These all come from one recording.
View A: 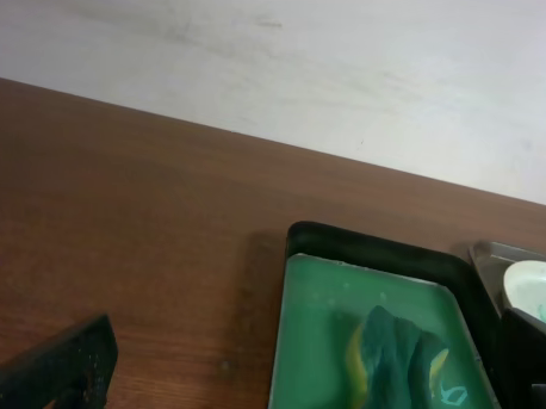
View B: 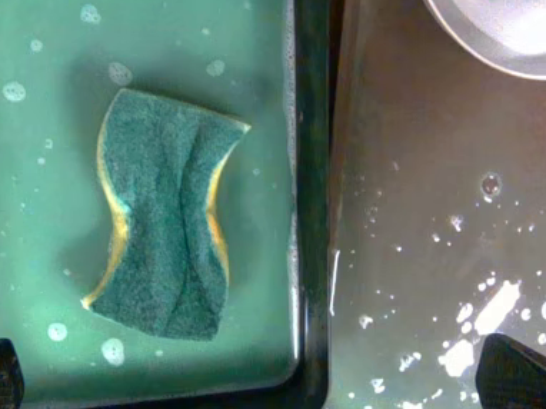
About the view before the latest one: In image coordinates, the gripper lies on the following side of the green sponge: left.
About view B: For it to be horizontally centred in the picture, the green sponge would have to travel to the right.
